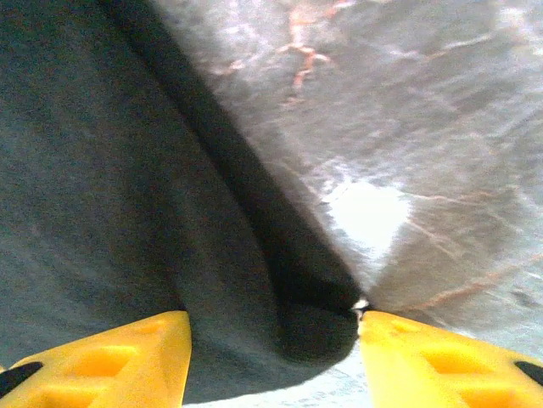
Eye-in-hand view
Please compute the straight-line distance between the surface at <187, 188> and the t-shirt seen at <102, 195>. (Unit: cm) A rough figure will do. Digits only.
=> 3
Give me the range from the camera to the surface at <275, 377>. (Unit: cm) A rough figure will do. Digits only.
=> 11
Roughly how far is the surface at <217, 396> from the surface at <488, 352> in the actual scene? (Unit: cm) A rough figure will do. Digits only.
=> 10
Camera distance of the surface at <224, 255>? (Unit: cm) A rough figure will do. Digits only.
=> 8
